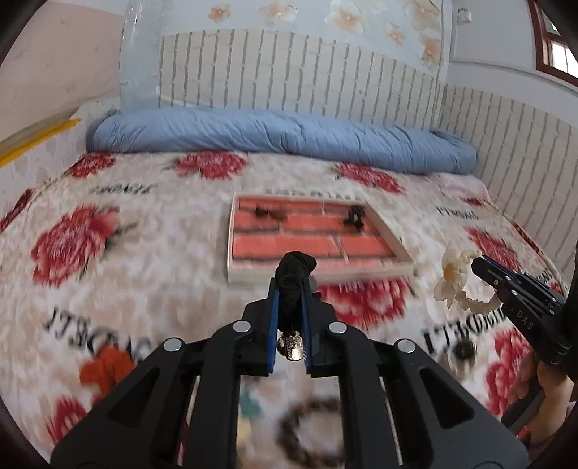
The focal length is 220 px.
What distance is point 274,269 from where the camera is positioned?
12.46 inches

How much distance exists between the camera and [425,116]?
1.205 m

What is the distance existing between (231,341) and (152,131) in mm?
963

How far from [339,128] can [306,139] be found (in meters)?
0.194

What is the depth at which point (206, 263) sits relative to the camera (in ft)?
1.124

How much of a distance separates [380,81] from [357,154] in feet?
2.231

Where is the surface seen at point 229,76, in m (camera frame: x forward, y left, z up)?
(0.994, 0.326, 0.849)

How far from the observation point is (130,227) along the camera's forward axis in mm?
382

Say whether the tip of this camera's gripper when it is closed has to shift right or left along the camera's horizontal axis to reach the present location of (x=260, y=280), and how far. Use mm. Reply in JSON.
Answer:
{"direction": "left", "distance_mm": 41}

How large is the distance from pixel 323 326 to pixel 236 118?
3.011ft

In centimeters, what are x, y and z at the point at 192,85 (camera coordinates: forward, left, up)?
(98.4, 54.9, 82.0)

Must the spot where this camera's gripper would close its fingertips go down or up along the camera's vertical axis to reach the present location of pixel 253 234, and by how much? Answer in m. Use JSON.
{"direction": "up", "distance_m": 0.026}

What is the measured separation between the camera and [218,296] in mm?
298

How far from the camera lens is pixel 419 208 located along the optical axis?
0.646 m

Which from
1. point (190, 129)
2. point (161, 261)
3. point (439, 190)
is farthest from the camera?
point (439, 190)

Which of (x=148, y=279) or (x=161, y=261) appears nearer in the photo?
(x=148, y=279)

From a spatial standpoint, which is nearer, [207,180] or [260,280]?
[260,280]

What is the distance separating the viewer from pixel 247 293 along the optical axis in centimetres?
31.4

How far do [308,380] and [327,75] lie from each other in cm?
136.0

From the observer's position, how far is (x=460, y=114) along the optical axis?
0.991m

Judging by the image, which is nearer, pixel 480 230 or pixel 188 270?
pixel 188 270

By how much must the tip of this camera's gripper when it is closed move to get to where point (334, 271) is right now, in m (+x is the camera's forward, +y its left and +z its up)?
(0.203, -0.070, -0.028)

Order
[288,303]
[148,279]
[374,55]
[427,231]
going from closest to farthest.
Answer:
1. [288,303]
2. [148,279]
3. [427,231]
4. [374,55]

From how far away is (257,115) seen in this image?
0.864 meters

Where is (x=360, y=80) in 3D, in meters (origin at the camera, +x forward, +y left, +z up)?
(1.067, -0.426, 0.891)

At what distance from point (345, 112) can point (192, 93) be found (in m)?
0.917

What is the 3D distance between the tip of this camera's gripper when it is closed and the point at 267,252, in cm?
26.3
